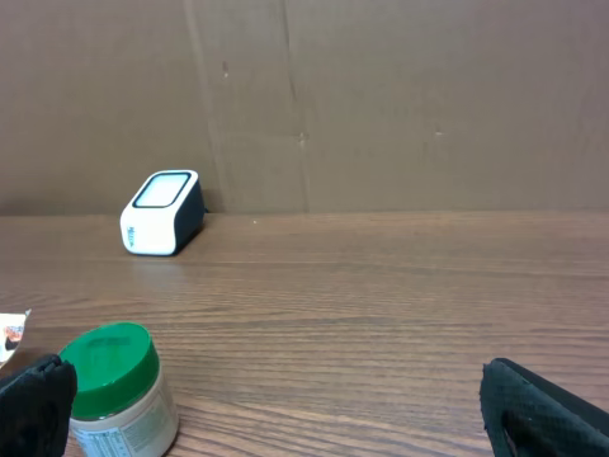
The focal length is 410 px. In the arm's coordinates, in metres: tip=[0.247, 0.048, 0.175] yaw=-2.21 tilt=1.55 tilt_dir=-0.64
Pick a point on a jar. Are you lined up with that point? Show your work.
Jar: pixel (124, 420)
Spot straight below the gripper: below the picture
Gap right in the picture ≈ -0.121 m
Gap up in the picture ≈ 0.111 m
Picture right, in the arm's axes = (cos(yaw), sin(yaw)) = (cos(-2.21), sin(-2.21)) = (-0.597, -0.803)
Picture up, in the arm's axes = (-sin(yaw), cos(yaw)) = (0.803, -0.597)
Move = gap right * picture right + gap up * picture up = -0.121 * (-0.597, -0.803) + 0.111 * (0.803, -0.597) = (0.161, 0.031) m
Goal = tip + move = (0.247, 0.048) + (0.161, 0.031) = (0.408, 0.079) m
Length of the move = sqrt(0.161^2 + 0.031^2) = 0.164 m
Lined up (within 0.02 m)? 0.164 >= 0.02, so no
